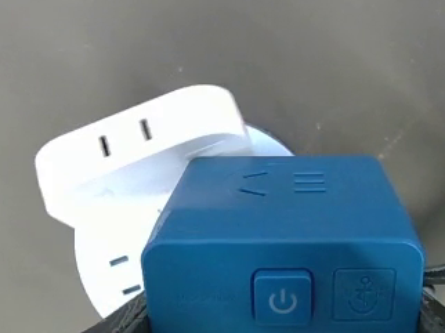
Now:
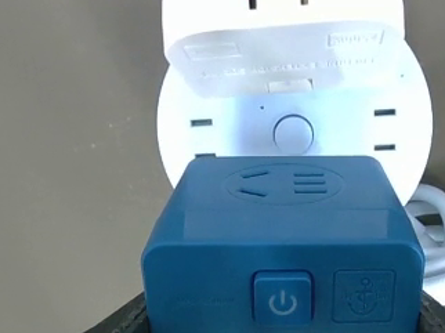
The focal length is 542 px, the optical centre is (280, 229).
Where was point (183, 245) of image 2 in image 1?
moved
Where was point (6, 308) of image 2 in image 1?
out of view
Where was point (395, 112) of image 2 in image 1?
hidden
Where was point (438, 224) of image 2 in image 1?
hidden
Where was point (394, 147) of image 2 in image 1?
hidden
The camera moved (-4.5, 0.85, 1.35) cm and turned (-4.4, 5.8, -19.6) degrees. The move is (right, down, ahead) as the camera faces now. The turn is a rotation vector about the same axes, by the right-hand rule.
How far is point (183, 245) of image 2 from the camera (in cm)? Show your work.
Same point in image 1: it moved, so can't triangulate
Depth ≈ 10.9 cm
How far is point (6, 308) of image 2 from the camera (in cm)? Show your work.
Same point in image 1: out of view, so can't triangulate
Depth ≈ 26.5 cm
